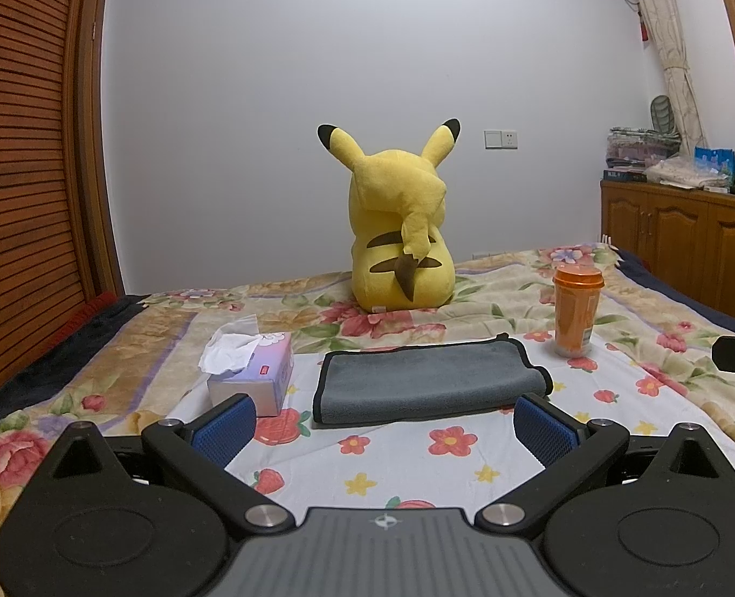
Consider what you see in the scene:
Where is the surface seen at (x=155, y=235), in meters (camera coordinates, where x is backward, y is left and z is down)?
(-1.823, 1.079, -0.321)

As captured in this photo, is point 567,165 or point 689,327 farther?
point 567,165

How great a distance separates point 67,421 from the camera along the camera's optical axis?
45.3 centimetres

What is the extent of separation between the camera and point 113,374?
24.13 inches

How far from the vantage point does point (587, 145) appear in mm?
1800

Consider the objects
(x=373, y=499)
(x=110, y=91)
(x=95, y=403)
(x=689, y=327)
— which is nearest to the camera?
(x=373, y=499)

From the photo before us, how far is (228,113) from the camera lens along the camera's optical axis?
5.504ft

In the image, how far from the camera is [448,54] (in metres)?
1.655

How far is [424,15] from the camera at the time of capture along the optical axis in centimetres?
158.7

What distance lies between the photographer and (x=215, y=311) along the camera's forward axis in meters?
0.957

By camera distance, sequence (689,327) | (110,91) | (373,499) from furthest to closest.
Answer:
(110,91), (689,327), (373,499)

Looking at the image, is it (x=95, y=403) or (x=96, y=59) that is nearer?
(x=95, y=403)

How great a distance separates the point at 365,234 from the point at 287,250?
104.8 centimetres

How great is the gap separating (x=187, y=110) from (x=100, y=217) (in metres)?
0.674

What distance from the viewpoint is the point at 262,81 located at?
1.645 meters

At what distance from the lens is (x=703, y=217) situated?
3.752 ft

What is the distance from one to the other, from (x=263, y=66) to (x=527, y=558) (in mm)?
2008

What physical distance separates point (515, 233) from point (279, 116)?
1.300m

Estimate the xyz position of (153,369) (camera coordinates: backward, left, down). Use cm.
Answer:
(-65.3, 39.2, 12.7)

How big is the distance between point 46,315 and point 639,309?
1.335 metres

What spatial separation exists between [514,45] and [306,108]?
1.097 meters

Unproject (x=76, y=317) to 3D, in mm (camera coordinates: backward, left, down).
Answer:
(-762, 685, 42)

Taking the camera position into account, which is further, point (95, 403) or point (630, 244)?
point (630, 244)
